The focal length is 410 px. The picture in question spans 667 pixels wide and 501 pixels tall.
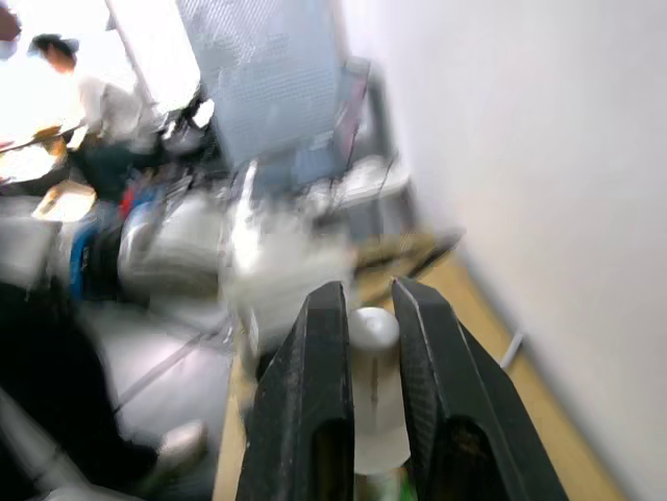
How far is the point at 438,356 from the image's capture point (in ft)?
0.224

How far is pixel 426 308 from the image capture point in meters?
0.081

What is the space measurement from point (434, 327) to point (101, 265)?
0.812 ft

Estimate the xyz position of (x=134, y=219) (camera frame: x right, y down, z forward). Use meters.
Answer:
(-0.123, -0.021, 0.252)

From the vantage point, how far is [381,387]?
0.090 meters

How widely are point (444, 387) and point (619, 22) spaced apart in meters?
0.248

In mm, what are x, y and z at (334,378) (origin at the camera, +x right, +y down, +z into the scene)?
(0, 20, 64)

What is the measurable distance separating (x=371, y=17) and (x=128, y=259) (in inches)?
32.27

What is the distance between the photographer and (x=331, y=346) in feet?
0.230

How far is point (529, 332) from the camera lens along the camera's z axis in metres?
0.423

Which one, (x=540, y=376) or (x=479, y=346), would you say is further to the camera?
(x=540, y=376)

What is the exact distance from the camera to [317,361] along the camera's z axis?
0.220ft

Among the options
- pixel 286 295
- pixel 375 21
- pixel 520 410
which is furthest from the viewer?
pixel 375 21

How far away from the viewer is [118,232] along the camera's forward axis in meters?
0.258

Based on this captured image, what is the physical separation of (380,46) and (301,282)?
0.814 meters

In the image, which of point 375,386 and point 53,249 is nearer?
point 375,386

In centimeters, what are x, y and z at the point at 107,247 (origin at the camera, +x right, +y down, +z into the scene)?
(-14.3, -0.4, 25.8)

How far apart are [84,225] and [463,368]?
273mm

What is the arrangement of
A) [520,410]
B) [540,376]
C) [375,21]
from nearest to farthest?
[520,410], [540,376], [375,21]

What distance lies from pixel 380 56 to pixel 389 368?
2.920 feet

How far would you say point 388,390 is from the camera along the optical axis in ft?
0.299

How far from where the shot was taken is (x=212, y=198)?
26.4 centimetres

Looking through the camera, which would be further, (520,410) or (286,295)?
(286,295)
